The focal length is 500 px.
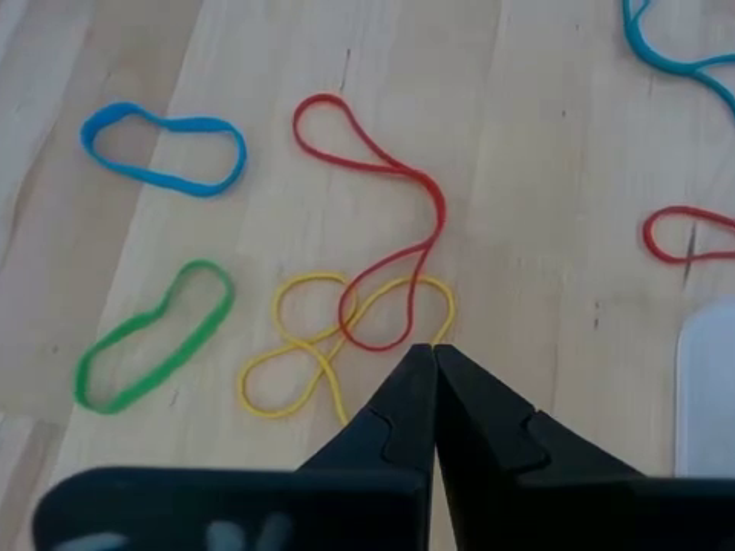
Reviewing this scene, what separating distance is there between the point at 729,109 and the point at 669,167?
44 mm

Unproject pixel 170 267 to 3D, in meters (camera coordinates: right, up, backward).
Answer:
(-0.082, 0.003, -0.206)

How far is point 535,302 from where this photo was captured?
20.5 centimetres

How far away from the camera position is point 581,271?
0.683ft

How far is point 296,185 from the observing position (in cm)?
21.5

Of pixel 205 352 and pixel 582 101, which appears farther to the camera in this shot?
pixel 582 101

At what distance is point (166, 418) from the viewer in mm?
192

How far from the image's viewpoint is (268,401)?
194mm

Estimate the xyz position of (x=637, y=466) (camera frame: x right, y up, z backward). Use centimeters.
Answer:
(10.6, -7.5, -19.1)

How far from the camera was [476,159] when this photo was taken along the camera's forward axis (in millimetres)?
219

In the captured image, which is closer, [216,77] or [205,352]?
[205,352]

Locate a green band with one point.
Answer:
(152, 332)

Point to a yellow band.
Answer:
(328, 345)

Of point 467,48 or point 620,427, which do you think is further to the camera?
point 467,48

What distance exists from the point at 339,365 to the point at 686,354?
0.467ft

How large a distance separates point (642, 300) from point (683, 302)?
1.8 centimetres

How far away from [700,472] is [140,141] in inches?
10.59

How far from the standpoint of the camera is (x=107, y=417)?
0.19m

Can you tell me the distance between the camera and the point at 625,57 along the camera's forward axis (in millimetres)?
232
